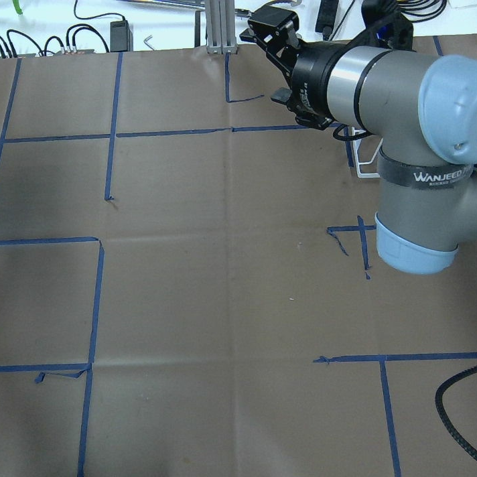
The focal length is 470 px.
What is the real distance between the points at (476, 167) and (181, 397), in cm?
55.8
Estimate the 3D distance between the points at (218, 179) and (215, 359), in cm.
35.6
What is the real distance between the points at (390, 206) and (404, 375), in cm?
44.3
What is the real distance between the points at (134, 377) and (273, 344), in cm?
24.2
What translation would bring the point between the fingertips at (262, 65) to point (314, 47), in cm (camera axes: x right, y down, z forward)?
4.3, 2.7, -12.3
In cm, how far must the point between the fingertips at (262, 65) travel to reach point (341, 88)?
19.9
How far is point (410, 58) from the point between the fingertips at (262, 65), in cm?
24.9
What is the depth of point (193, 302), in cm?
83.2
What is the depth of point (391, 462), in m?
0.71
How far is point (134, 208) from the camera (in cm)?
91.8
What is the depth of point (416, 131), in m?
0.37
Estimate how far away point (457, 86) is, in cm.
34.2
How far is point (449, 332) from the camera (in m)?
0.79
